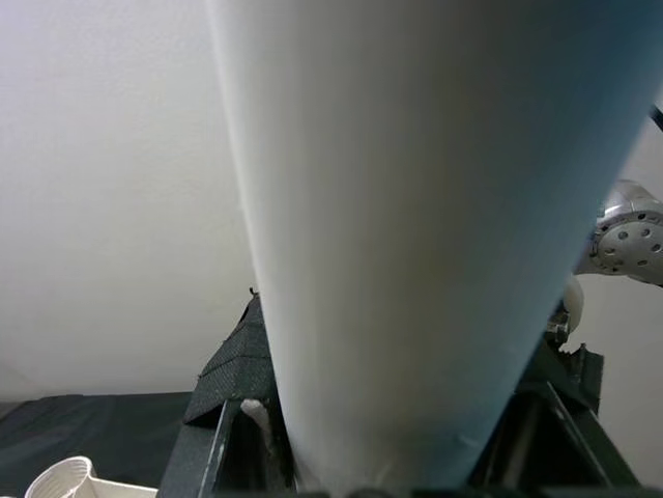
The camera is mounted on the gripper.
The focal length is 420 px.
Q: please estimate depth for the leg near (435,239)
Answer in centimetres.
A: 5.2 centimetres
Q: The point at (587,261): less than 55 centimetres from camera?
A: yes
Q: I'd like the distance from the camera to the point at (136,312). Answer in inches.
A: 23.3 inches
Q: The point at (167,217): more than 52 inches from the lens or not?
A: no
